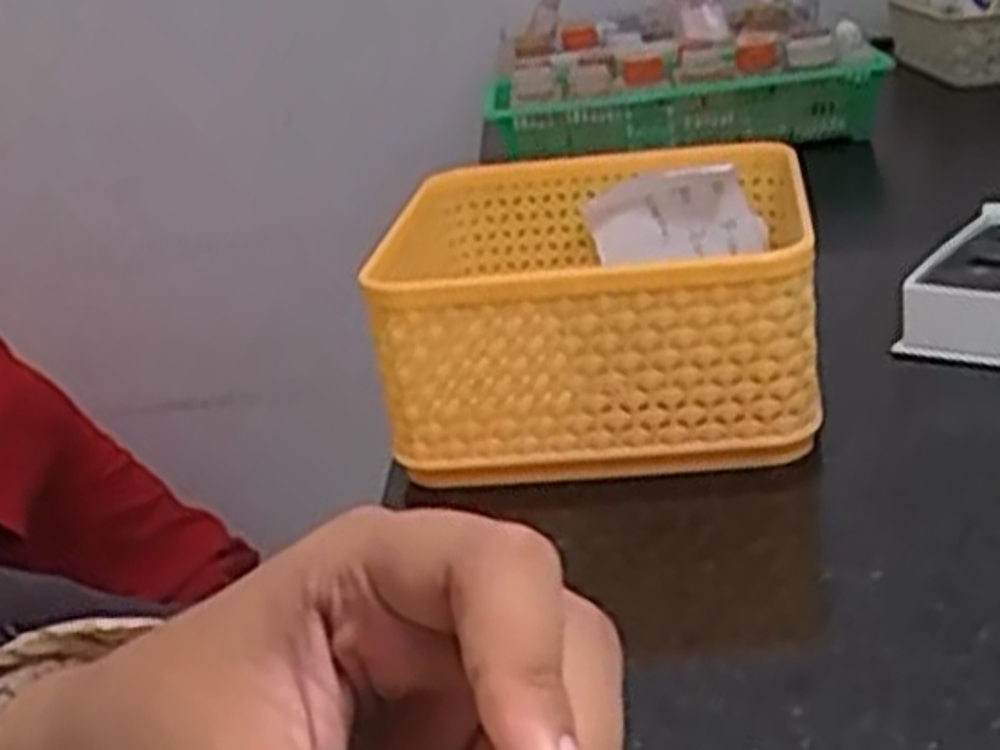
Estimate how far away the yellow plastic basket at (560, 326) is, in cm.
45.2
